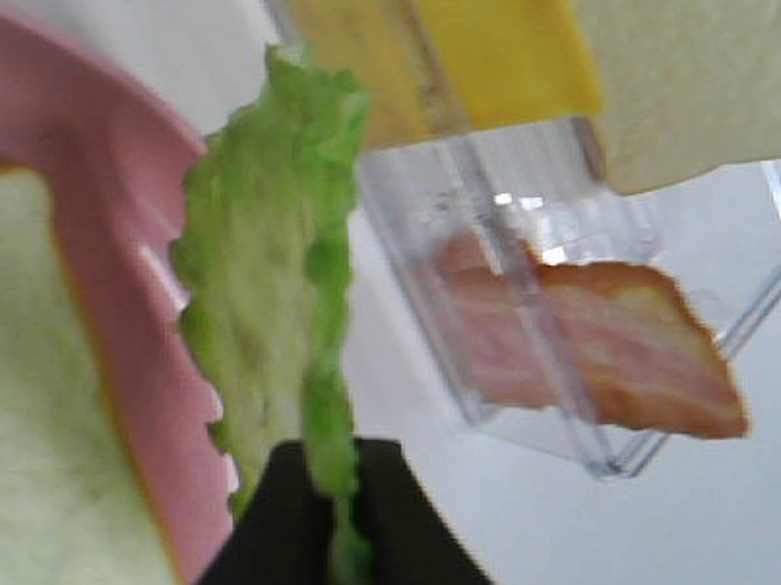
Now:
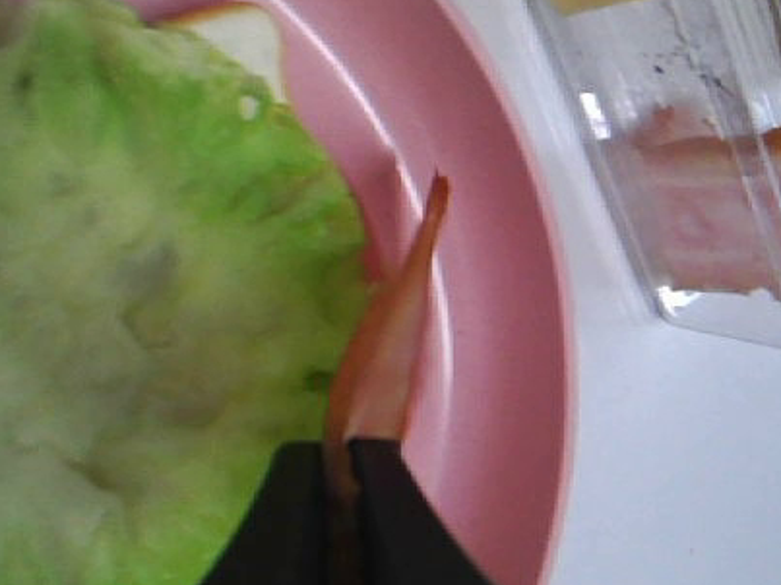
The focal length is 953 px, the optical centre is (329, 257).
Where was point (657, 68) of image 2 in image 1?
[441, 205]
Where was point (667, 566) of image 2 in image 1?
out of view
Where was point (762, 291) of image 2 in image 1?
[552, 408]
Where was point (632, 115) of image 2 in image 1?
[428, 244]
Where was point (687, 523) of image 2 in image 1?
out of view
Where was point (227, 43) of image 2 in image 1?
out of view
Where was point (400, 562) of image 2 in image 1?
on the gripper
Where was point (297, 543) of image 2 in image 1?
on the gripper
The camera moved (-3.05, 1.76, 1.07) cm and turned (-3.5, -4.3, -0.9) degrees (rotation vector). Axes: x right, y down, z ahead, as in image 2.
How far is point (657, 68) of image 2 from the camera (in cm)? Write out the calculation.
Match in image 1: (441, 205)
Lens distortion: small
With the camera's turn undone = (441, 205) rotated by (3.5, 4.3, 0.9) degrees = (516, 148)
Parallax in x = 516 - 657 = -141 px
Pixels from centre = 516 - 329 = 187 px
Depth = (focal length * move right - pixels from centre * move ahead) / parallax = (953 * (-3.05) - 187 * 1.07) / (-141) = (-2906.65 - 200.09) / (-141) = -3106.74 / (-141) = 22.0 cm
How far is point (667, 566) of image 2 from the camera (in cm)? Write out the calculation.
Match in image 1: out of view, so can't triangulate
Depth: about 27.6 cm
